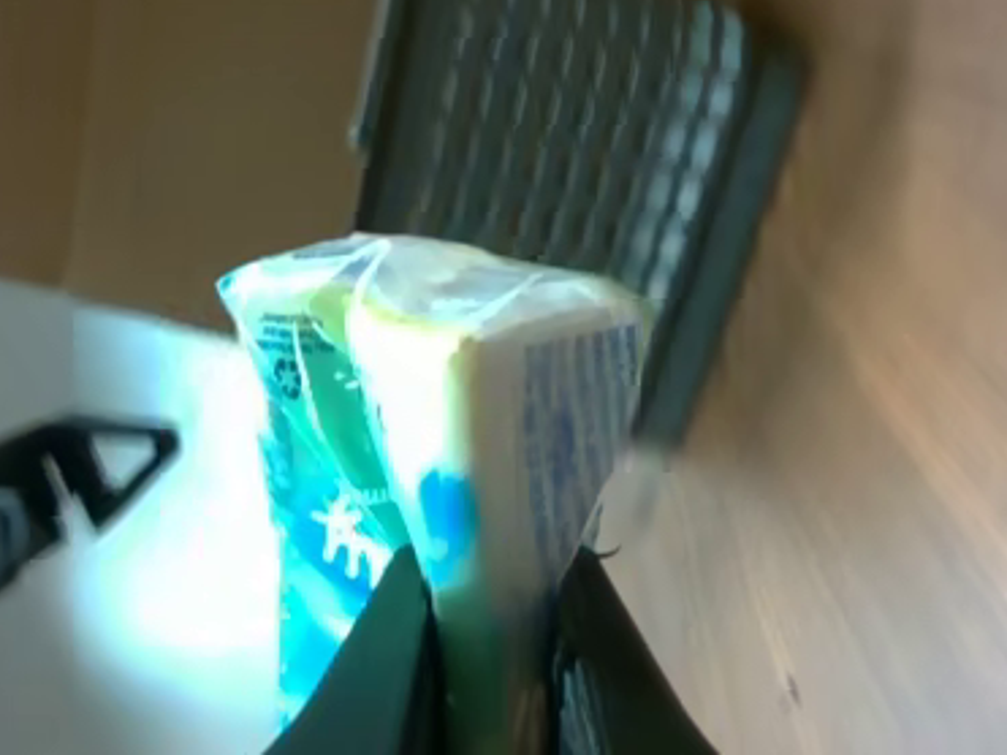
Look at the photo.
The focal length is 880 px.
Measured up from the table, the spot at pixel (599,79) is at 13.3 cm.
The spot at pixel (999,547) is 0.0 cm above the table.
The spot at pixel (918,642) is 0.0 cm above the table.
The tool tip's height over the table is 21.0 cm.
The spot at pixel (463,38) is 22.4 cm above the table.
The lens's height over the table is 22.8 cm.
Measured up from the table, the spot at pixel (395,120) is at 25.3 cm.
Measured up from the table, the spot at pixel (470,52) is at 21.8 cm.
